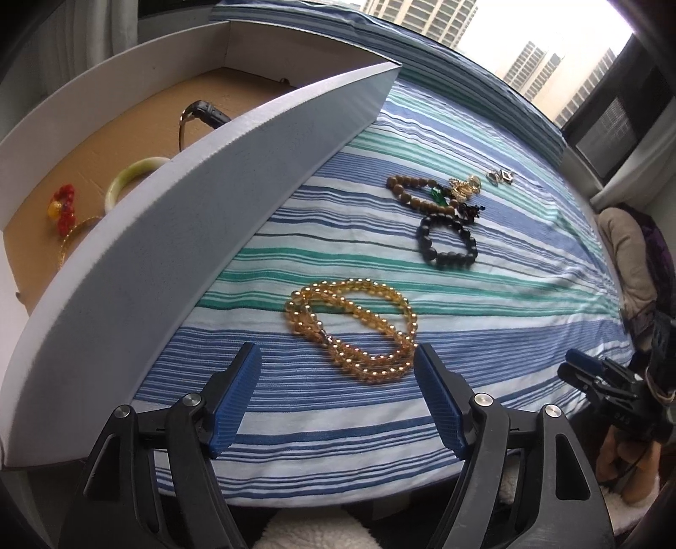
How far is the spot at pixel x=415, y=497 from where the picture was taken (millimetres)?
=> 138 millimetres
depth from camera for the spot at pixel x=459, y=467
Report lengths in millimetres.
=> 152 millimetres
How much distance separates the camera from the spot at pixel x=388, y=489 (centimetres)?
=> 13.5 centimetres
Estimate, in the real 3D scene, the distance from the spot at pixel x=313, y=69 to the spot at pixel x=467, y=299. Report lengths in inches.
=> 14.4 inches
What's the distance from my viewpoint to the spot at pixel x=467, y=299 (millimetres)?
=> 227 millimetres
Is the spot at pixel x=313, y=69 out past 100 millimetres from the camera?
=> yes
